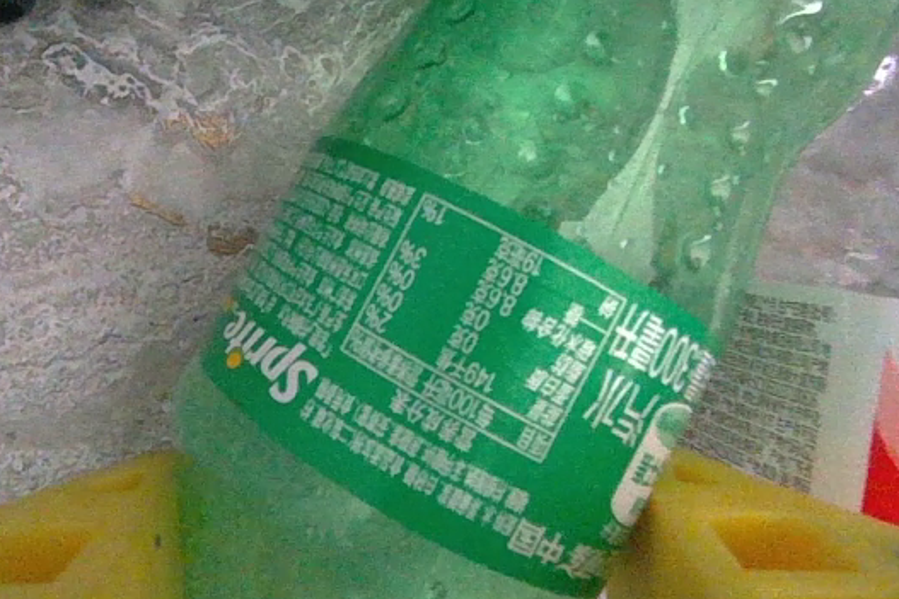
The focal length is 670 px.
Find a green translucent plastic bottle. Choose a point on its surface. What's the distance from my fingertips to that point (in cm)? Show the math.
Where the fingertips would meet: at (394, 488), depth ≈ 9.3 cm
Green translucent plastic bottle: at (435, 401), depth ≈ 6.4 cm
Forward = object depth − fingertip depth = 6.4 − 9.3 = -2.9 cm
Right of the fingertips ≈ 0.4 cm
Down from the fingertips ≈ -1.9 cm
Total distance = √(forward² + right² + down²) = √((-2.9)² + 0.4² + (-1.9)²) = 3.5 cm
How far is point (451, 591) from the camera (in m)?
0.065
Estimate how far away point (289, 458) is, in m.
0.066
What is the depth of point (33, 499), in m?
0.076
